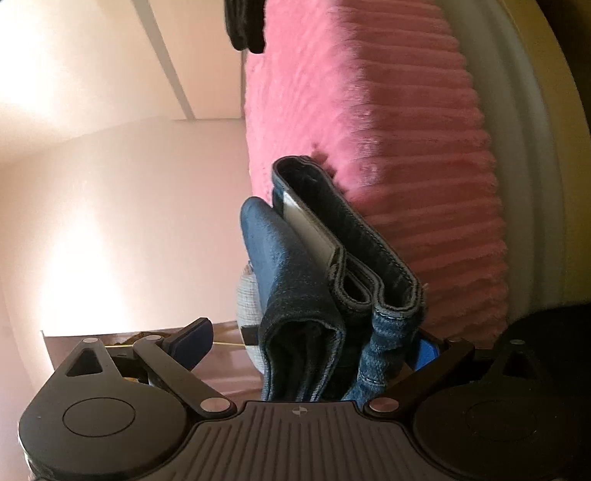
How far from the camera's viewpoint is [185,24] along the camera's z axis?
67.5cm

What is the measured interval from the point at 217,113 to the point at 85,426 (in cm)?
165.5

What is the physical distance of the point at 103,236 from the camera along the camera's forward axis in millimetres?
1364

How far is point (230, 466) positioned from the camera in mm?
38

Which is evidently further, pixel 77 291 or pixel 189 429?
pixel 77 291

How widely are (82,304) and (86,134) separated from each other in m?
1.04

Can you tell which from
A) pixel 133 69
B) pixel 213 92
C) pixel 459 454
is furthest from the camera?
pixel 213 92

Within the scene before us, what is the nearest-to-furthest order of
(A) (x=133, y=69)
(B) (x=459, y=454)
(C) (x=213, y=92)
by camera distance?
(B) (x=459, y=454), (A) (x=133, y=69), (C) (x=213, y=92)

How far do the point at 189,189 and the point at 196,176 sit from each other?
3.10 inches

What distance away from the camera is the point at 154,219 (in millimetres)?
1455

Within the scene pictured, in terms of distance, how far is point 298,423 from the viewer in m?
0.05

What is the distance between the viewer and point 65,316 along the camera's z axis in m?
1.29

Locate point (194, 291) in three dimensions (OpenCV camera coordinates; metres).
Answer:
(-0.567, 0.288, 1.519)

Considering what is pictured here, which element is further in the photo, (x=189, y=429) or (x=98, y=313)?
(x=98, y=313)

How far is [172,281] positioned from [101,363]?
5.162 ft

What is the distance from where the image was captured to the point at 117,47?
0.69m

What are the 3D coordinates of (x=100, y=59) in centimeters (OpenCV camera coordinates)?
(-75.9, -70.4, 73.7)

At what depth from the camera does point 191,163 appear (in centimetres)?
150.2

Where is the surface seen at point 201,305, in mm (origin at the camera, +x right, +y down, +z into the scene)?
(-537, 370, 1529)

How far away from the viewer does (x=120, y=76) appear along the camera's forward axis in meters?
0.90

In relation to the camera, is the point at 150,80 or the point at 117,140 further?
the point at 117,140

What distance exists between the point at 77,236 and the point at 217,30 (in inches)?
53.20

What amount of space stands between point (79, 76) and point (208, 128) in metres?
0.83
